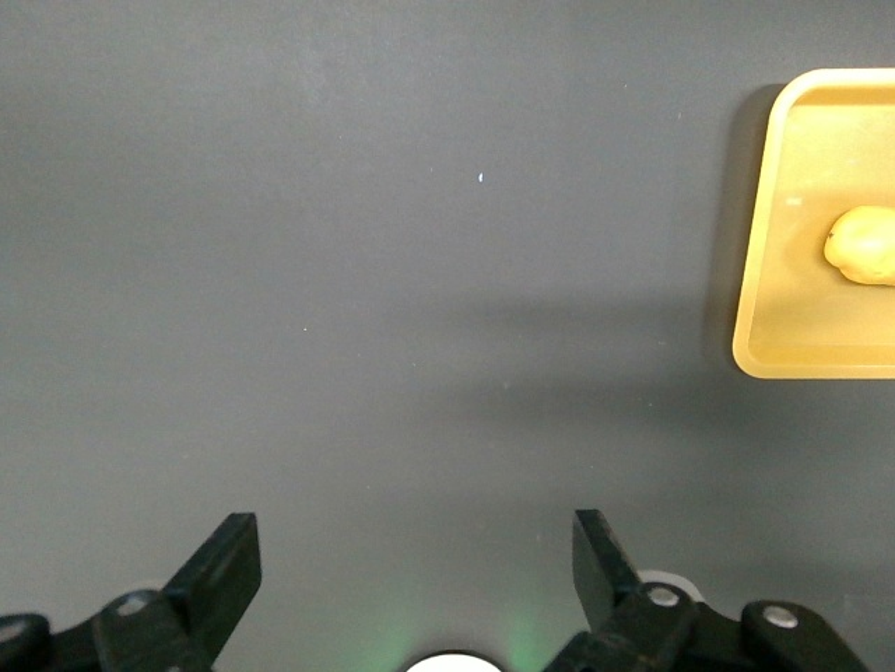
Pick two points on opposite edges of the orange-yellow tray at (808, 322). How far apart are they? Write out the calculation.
True span ~ 26.4 cm
Opposite edges: (813, 72), (813, 377)
Apparent span = 377 - 72 = 305 px
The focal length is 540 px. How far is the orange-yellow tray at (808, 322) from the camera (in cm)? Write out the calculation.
Distance = focal length * true span / apparent span = 540 * 26.4 / 305 = 46.7 cm
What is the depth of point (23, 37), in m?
0.451
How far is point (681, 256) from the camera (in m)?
0.498
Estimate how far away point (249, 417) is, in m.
0.552
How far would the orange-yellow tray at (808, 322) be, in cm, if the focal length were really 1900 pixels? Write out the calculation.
Distance = focal length * true span / apparent span = 1900 * 26.4 / 305 = 164.5 cm
